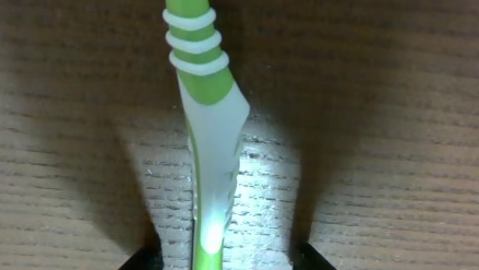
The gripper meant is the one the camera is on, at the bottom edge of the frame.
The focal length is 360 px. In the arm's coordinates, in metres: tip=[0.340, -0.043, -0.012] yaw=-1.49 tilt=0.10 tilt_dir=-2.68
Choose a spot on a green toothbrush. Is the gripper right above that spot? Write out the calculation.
Green toothbrush: at (198, 81)
Spot straight below the gripper: (214, 261)
Error right in the image ~ -0.003 m
Error up in the image ~ 0.056 m
Image right, in the arm's axes = (cos(yaw), sin(yaw)) = (cos(-1.49), sin(-1.49)) = (0.081, -0.997)
Image up, in the arm's axes = (-sin(yaw), cos(yaw)) = (0.997, 0.081)
Move = error right * image right + error up * image up = -0.003 * (0.081, -0.997) + 0.056 * (0.997, 0.081) = (0.056, 0.008) m
New position = tip + move = (0.340, -0.043) + (0.056, 0.008) = (0.396, -0.035) m
Length of the move = sqrt(0.056**2 + 0.008**2) = 0.057 m
Lined up (within 0.02 m)? 0.057 >= 0.02, so no
